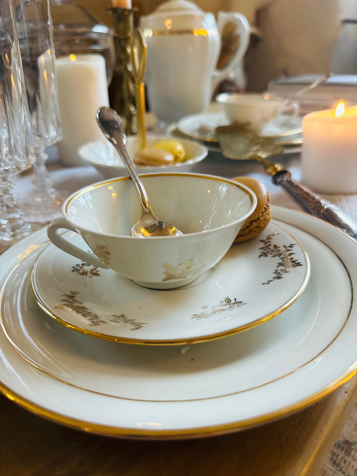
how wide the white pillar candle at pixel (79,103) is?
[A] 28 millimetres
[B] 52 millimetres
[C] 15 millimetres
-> [B] 52 millimetres
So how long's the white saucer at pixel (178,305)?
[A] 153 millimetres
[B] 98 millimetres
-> [A] 153 millimetres
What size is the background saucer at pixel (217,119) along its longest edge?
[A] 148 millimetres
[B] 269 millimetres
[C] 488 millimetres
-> [A] 148 millimetres
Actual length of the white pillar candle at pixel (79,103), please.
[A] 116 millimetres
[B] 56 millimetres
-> [A] 116 millimetres
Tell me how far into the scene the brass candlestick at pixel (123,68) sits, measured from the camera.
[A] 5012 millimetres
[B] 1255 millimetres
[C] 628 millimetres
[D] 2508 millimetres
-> [C] 628 millimetres
